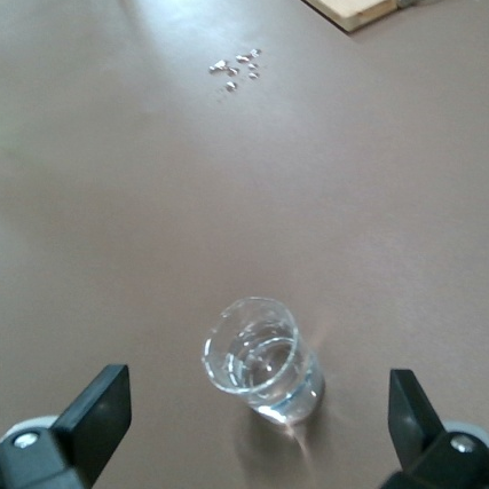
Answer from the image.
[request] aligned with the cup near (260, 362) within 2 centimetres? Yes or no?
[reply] no
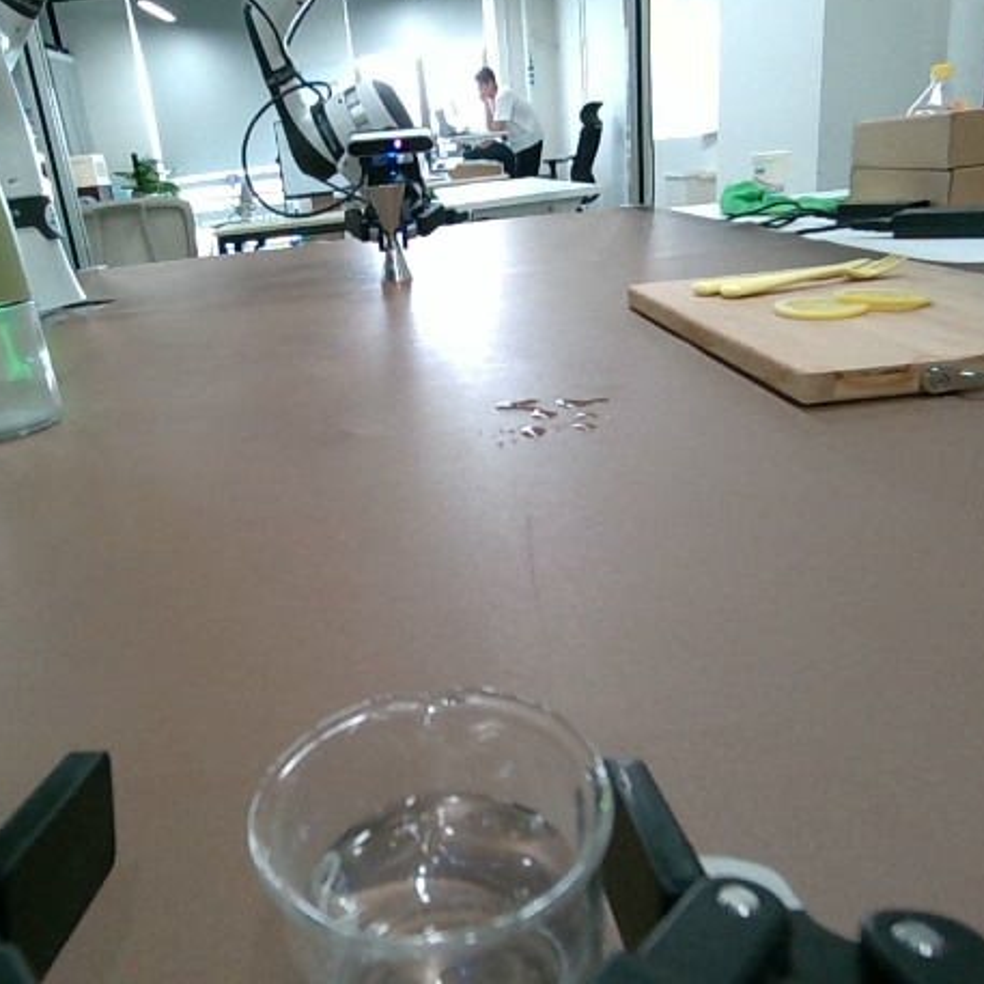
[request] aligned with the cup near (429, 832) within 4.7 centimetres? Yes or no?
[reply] yes
